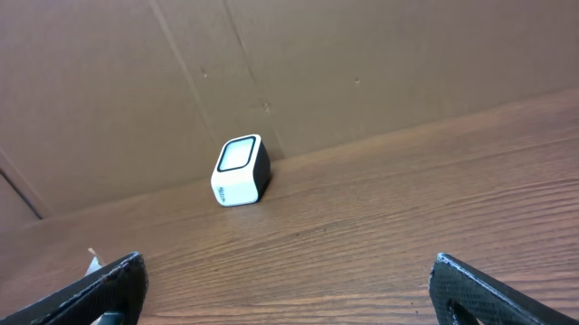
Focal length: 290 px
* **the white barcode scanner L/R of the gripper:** Left
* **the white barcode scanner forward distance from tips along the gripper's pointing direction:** 39 cm
